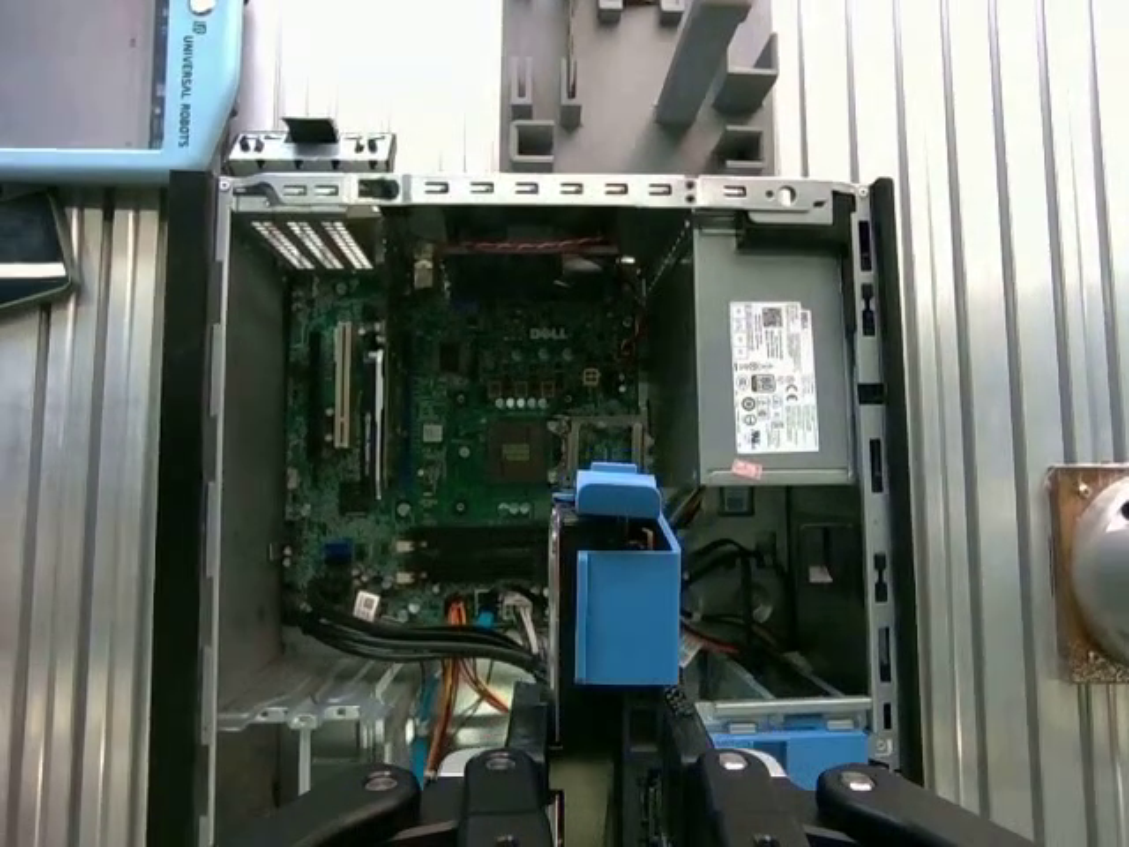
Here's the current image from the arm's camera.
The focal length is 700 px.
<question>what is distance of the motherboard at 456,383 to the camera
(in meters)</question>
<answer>0.488m</answer>
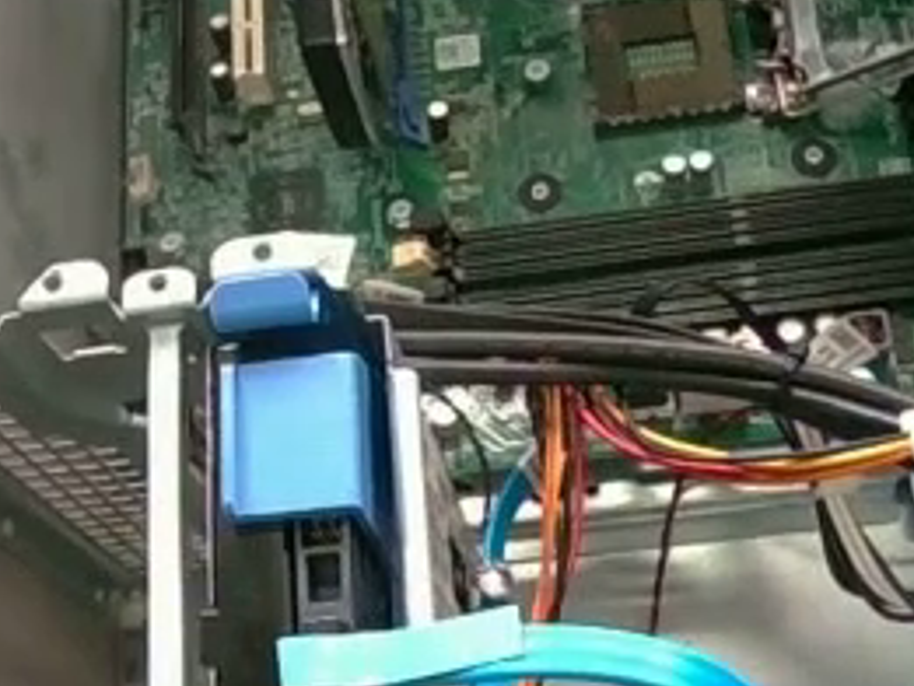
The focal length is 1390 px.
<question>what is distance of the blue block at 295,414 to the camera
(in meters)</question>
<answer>0.218m</answer>
